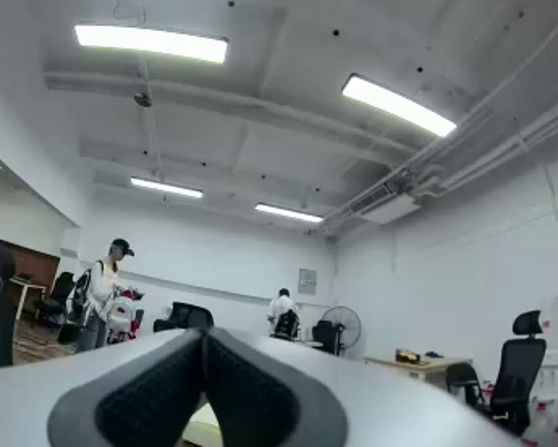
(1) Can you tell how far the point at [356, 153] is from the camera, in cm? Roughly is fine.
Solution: 333 cm.
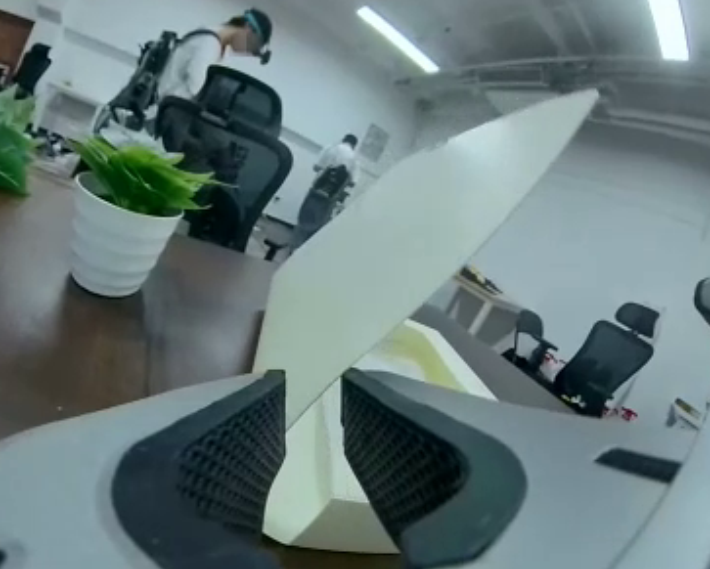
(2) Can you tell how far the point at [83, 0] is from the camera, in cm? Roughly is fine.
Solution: 162 cm.
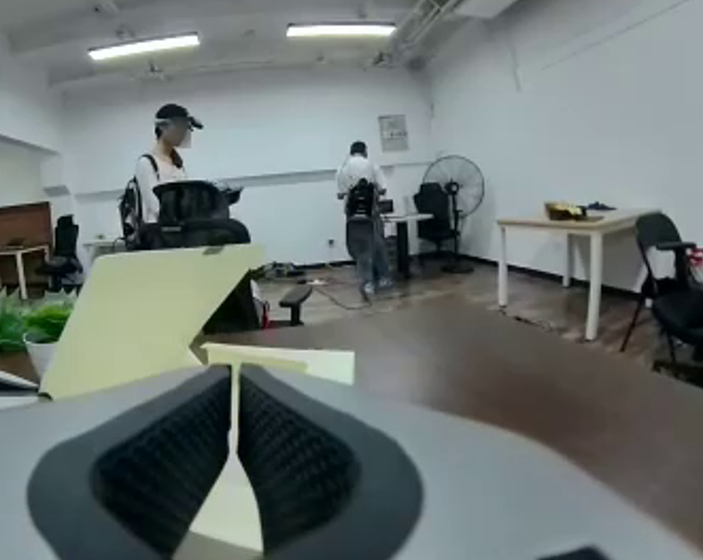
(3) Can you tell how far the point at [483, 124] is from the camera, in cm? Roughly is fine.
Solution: 376 cm.
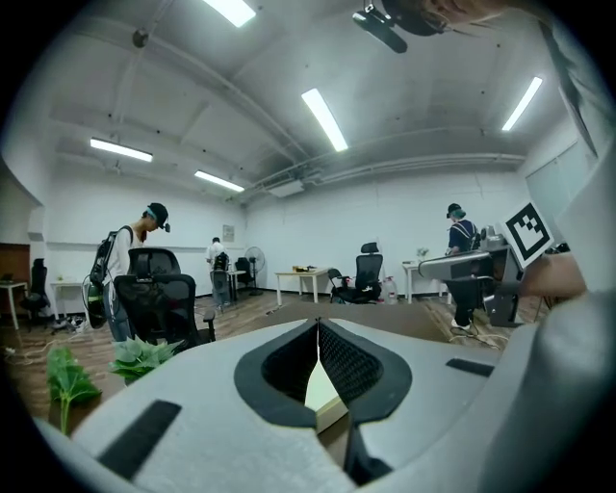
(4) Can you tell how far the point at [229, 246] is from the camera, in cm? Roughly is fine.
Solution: 430 cm.
